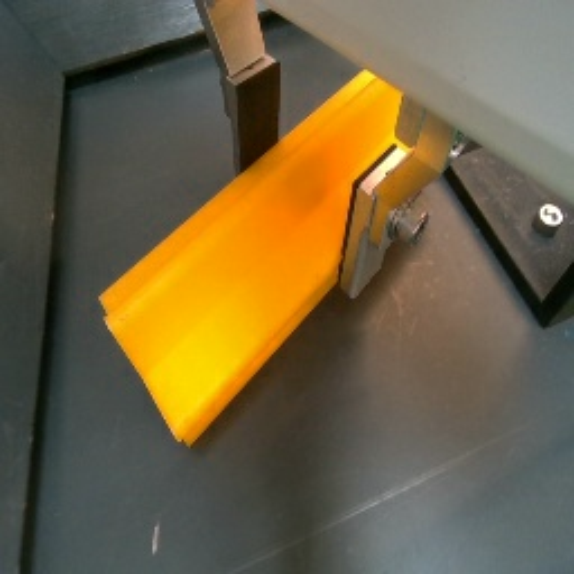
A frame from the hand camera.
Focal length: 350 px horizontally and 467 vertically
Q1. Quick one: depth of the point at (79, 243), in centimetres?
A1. 18.5 centimetres

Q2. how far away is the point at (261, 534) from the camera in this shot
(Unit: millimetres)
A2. 122 millimetres

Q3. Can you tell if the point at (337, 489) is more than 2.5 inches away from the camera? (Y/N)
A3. Y

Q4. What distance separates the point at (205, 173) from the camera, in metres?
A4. 0.202 metres

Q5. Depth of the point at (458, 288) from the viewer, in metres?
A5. 0.159 metres

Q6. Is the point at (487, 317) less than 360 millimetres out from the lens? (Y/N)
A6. Y

